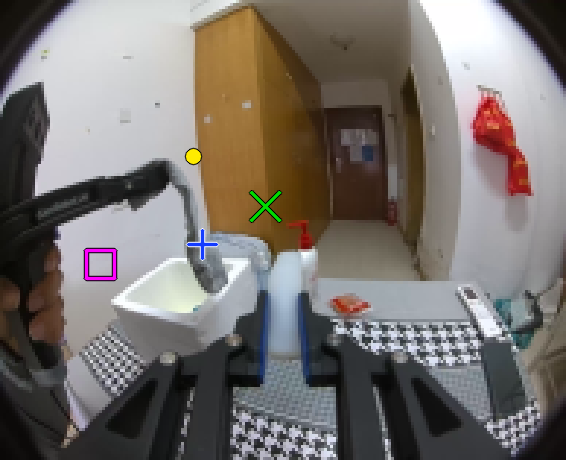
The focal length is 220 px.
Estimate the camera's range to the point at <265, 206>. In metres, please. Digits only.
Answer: 1.54
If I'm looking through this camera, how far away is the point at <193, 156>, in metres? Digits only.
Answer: 1.52
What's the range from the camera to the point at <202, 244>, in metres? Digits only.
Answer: 0.17
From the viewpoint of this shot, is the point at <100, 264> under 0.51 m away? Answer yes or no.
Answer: no
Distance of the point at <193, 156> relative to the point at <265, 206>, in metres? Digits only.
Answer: 0.72
